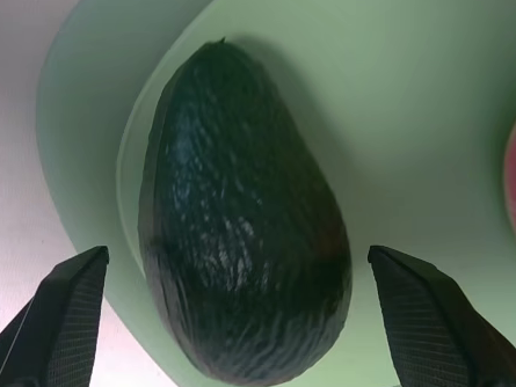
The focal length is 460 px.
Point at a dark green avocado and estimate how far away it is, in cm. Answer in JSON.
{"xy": [230, 189], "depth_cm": 11.4}
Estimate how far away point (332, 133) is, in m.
0.146
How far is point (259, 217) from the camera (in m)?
0.113
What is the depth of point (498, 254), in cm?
16.2
